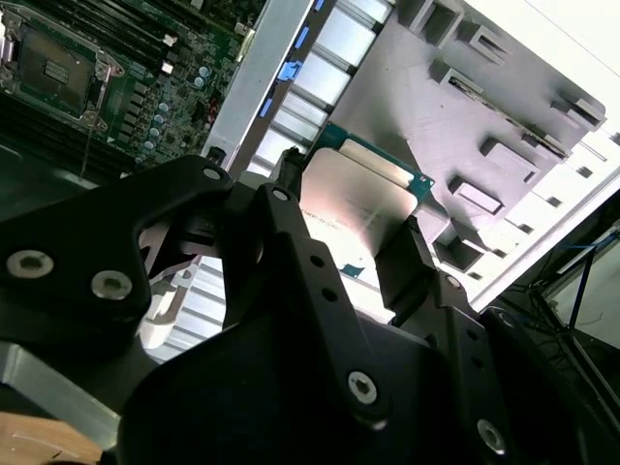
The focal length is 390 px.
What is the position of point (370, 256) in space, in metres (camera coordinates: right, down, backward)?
(0.025, 0.011, -0.154)

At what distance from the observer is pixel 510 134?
358mm

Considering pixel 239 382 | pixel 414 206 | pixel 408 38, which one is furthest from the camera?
pixel 408 38

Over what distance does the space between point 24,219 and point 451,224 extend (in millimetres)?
387

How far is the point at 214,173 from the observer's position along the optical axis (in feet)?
0.373

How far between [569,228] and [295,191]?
403 millimetres

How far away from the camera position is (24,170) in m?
0.347

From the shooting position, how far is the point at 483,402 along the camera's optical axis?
7.7 cm

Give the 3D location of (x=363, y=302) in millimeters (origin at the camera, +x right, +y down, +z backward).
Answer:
(65, 86, -452)

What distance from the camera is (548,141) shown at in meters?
0.336

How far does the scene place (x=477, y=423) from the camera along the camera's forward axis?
7.1 centimetres

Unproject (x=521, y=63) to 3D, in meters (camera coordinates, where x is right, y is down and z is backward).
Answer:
(0.182, -0.142, -0.325)

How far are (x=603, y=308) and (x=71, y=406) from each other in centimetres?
173.1

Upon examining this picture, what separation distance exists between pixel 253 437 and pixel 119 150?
36.1 centimetres

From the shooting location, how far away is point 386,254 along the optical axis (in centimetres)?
15.4

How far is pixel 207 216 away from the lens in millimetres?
108

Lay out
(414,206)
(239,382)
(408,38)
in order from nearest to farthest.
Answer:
(239,382) → (414,206) → (408,38)

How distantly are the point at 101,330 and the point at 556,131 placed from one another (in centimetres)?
41.0

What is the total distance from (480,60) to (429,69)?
0.141 feet

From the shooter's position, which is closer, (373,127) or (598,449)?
(598,449)

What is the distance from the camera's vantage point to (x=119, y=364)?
6.6 cm

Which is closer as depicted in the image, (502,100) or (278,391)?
(278,391)

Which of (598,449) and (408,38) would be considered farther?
(408,38)
